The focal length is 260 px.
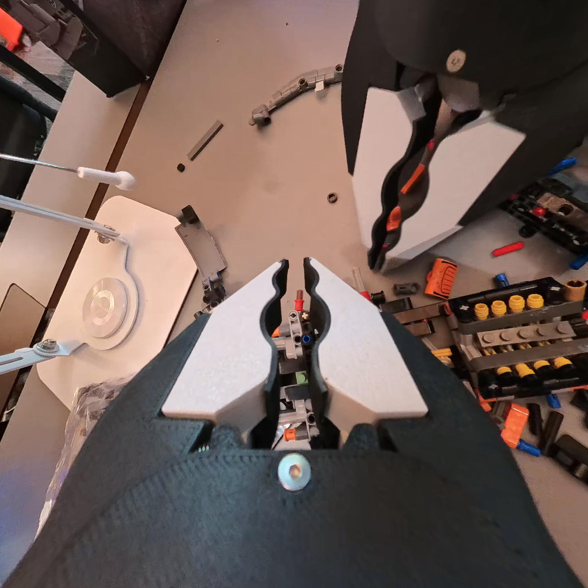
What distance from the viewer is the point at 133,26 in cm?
28.3

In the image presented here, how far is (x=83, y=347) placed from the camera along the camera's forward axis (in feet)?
0.934

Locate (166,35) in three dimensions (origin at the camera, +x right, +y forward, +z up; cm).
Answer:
(-15.1, 30.9, 30.7)

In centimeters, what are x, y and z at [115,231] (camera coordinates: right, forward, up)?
(-18.0, 26.7, 6.3)

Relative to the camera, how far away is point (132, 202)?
289 millimetres

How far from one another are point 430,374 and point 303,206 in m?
0.175

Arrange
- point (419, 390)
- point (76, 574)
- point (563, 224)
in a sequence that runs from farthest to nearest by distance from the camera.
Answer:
point (563, 224), point (419, 390), point (76, 574)

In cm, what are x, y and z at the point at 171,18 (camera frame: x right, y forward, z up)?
(-14.4, 30.8, 32.6)

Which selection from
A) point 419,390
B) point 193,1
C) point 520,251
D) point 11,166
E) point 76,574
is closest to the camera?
point 76,574

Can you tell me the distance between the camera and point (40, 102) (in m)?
0.878

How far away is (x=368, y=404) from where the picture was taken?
0.213 ft

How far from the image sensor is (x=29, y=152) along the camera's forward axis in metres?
0.867

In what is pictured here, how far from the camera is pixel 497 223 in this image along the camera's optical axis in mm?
165

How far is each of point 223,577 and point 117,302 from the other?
28.0 centimetres

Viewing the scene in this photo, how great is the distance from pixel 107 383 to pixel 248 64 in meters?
0.338

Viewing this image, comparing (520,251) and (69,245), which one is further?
(69,245)

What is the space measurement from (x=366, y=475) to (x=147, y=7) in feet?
1.490

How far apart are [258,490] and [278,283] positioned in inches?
3.13

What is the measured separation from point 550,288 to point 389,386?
0.119 m

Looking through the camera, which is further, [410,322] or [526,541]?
[410,322]

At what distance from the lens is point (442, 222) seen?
12.4 centimetres

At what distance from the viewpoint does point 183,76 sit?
0.963 ft

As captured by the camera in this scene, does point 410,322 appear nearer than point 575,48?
No
